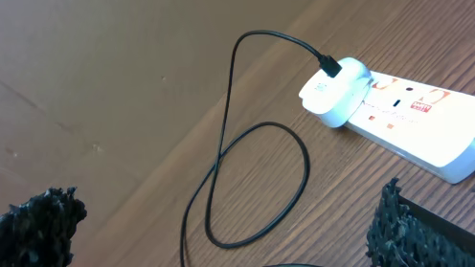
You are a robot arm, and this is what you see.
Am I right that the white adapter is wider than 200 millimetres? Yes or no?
no

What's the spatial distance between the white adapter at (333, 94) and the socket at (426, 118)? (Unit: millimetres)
80 millimetres

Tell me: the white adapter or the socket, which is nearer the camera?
the socket

